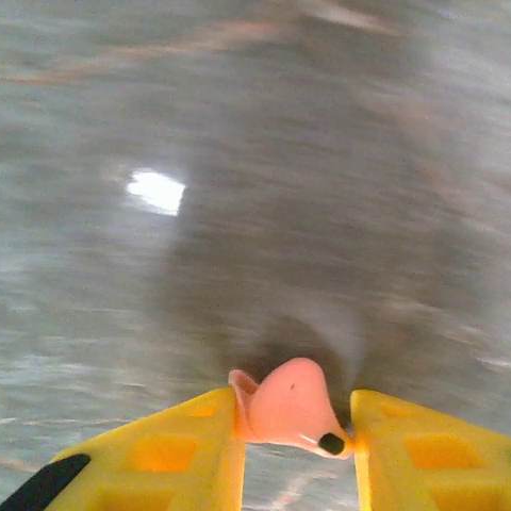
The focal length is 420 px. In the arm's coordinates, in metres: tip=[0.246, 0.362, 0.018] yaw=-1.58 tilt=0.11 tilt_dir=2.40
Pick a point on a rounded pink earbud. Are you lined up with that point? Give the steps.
Rounded pink earbud: pixel (286, 399)
Going straight down, the gripper lands at: (301, 408)
Offset right in the picture ≈ -0.002 m
Offset up in the picture ≈ 0.014 m
Picture right, in the arm's axes = (cos(yaw), sin(yaw)) = (cos(-1.58), sin(-1.58)) = (-0.009, -1.000)
Picture up, in the arm's axes = (-sin(yaw), cos(yaw)) = (1.000, -0.009)
Move = offset right × picture right + offset up × picture up = -0.002 × (-0.009, -1.000) + 0.014 × (1.000, -0.009) = (0.014, 0.002) m
Goal = tip + move = (0.246, 0.362) + (0.014, 0.002) = (0.260, 0.364) m
Length of the move = √(0.014² + 0.002²) = 0.014 m
Lined up (within 0.02 m)? 0.014 < 0.02, so yes
